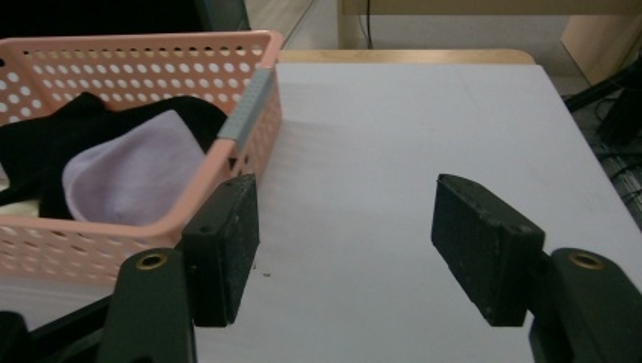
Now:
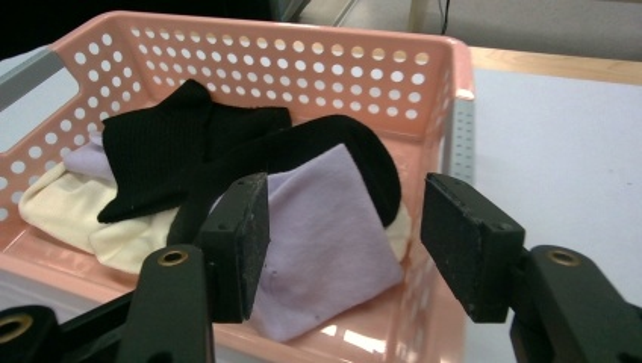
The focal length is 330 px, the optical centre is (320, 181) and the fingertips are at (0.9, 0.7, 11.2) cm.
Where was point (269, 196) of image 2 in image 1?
[106, 151]
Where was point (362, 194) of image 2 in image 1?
[194, 146]
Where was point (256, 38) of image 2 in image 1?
[130, 49]
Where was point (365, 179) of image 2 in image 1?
[195, 135]
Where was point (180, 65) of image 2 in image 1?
[73, 80]
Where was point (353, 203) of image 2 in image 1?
[186, 153]
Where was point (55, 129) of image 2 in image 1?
out of view
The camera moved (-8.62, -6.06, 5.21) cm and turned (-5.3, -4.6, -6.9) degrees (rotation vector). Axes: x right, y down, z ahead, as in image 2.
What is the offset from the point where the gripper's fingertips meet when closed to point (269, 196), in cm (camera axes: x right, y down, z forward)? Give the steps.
Match in image 1: (106, 151)
Lens distortion: small
Corrected for the turn = (106, 151) rotated by (5.3, 4.6, 6.9) degrees = (145, 99)
Shift in x = 145 - 269 = -124 px
Pixels from centre = 145 - 320 = -175 px
Depth = (focal length · move right - pixels from centre · move ahead) / shift = (330 · (-8.62) - (-175) · 5.21) / (-124) = (-2844.6 - (-911.75)) / (-124) = -1932.85 / (-124) = 15.6 cm
Right of the camera = (x - centre x) · depth / focal length = (269 - 320) · 15.6 / 330 = -2.4 cm
Down from the camera = (y - centre y) · depth / focal length = (196 - 181) · 15.6 / 330 = 0.7 cm
Offset = (right, down, depth) - fingertips = (-2.4, 0.7, 15.6) - (0.9, 0.7, 11.2) = (-3.3, 0.0, 4.4) cm
Between the fingers? no
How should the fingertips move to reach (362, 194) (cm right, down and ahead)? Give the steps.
Match in image 1: (194, 146)
Lens distortion: small
Corrected for the turn = (194, 146) rotated by (5.3, 4.6, 6.9) degrees = (229, 103)
Shift in x = 229 - 362 = -133 px
Pixels from centre = 229 - 320 = -91 px
Depth = (focal length · move right - pixels from centre · move ahead) / shift = (330 · (-8.62) - (-91) · 5.21) / (-133) = (-2844.6 - (-474.11)) / (-133) = -2370.49 / (-133) = 17.8 cm
Right of the camera = (x - centre x) · depth / focal length = (362 - 320) · 17.8 / 330 = 2.3 cm
Down from the camera = (y - centre y) · depth / focal length = (194 - 181) · 17.8 / 330 = 0.7 cm
Offset = (right, down, depth) - fingertips = (2.3, 0.7, 17.8) - (0.9, 0.7, 11.2) = (1.4, 0.0, 6.6) cm
Between the fingers? no
